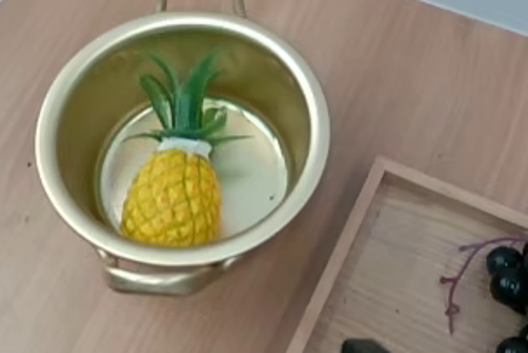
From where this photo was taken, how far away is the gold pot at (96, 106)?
It's 42.8 centimetres away.
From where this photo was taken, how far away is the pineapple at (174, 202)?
It's 37.2 centimetres away.
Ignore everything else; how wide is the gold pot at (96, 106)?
I'd say 16.3 centimetres.
